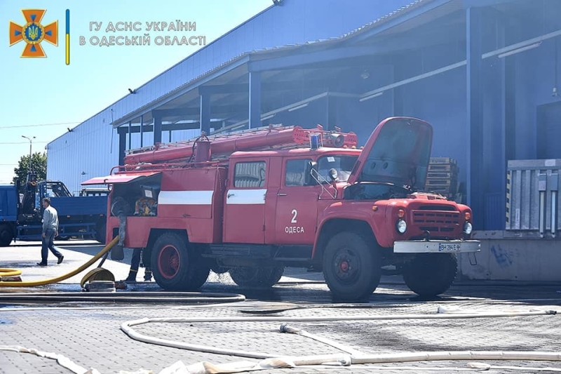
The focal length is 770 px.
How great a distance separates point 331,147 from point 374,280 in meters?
2.79

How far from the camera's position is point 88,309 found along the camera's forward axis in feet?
33.8

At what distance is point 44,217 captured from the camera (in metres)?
20.9

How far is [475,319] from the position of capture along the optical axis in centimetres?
913

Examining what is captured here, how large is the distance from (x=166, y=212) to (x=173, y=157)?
55.1 inches

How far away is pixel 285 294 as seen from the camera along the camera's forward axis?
13.1m

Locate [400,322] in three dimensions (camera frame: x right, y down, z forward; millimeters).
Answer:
(1366, 1538, 8797)

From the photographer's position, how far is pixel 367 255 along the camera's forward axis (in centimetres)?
1122

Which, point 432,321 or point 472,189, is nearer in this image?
point 432,321

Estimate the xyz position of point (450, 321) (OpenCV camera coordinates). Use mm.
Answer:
(1973, 1554, 8984)

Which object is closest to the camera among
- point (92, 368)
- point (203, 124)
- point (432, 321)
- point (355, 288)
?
point (92, 368)

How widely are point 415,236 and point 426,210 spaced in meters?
0.47

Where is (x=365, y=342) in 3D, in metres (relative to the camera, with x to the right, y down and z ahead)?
(0.79, 1.44, 7.20)

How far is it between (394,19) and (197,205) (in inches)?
413

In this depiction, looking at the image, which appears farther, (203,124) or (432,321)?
(203,124)

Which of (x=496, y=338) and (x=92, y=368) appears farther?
(x=496, y=338)

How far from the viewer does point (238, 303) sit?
11094 millimetres

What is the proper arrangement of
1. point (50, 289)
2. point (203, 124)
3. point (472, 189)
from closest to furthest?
point (50, 289)
point (472, 189)
point (203, 124)

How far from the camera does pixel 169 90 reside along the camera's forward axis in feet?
144

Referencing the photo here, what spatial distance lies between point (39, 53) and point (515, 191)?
13.8 m

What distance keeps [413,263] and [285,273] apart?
6.88 meters

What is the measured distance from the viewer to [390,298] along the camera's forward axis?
12.3 m

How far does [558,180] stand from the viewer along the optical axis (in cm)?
1614
